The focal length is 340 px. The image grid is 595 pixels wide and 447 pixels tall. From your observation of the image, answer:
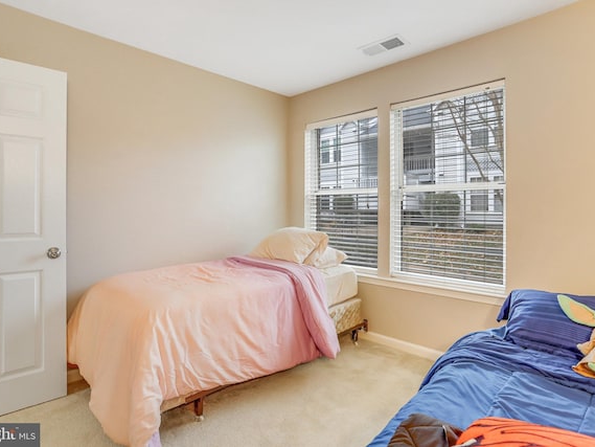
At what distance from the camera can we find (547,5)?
2209 mm

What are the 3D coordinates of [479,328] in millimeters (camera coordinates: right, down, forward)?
(1406, 807, 2601)

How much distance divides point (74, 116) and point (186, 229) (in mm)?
1242

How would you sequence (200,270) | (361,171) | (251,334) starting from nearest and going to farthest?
(251,334) → (200,270) → (361,171)

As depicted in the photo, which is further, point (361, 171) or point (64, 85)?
point (361, 171)

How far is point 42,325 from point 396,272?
110 inches

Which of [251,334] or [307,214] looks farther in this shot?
[307,214]

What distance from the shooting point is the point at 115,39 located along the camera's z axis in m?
2.72

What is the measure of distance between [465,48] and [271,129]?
6.82 ft

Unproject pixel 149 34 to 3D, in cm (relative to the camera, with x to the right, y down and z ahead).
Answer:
(-114, -145, 263)

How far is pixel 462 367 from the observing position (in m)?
1.43

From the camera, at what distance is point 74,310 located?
8.38 feet

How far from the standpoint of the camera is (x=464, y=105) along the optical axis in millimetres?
2766

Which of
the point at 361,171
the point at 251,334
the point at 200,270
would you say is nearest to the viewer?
the point at 251,334

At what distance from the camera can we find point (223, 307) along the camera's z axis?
2122 mm

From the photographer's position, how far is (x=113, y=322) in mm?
2002

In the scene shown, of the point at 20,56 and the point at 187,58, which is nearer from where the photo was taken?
the point at 20,56

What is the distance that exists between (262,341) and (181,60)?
8.31ft

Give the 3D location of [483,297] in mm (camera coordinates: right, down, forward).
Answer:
(1428, 569, 2583)

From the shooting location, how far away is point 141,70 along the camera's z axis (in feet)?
9.49

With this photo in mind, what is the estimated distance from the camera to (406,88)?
3.03m

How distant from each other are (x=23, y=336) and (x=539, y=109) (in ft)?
12.4

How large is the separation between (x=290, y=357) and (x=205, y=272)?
915 mm
